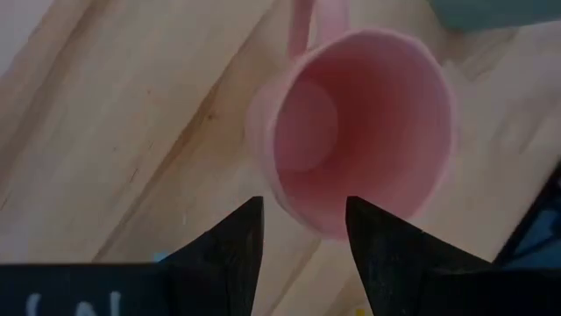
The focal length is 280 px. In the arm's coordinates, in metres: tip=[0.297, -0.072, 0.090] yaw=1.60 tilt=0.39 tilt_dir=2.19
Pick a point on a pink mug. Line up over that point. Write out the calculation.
Pink mug: at (349, 124)
Spot straight below the gripper: (296, 201)
Error right in the image ≈ 0.063 m
Error up in the image ≈ 0.032 m
Image right, in the arm's axes = (cos(yaw), sin(yaw)) = (cos(1.60), sin(1.60)) = (-0.029, 1.000)
Image up, in the arm's axes = (-sin(yaw), cos(yaw)) = (-1.000, -0.029)
Move = error right * image right + error up * image up = 0.063 * (-0.029, 1.000) + 0.032 * (-1.000, -0.029) = (-0.034, 0.062) m
Target = tip + move = (0.297, -0.072) + (-0.034, 0.062) = (0.263, -0.010) m
Distance to move = sqrt((-0.034)^2 + 0.062^2) = 0.071 m
Lined up already (within 0.02 m)? 0.071 >= 0.02, so no
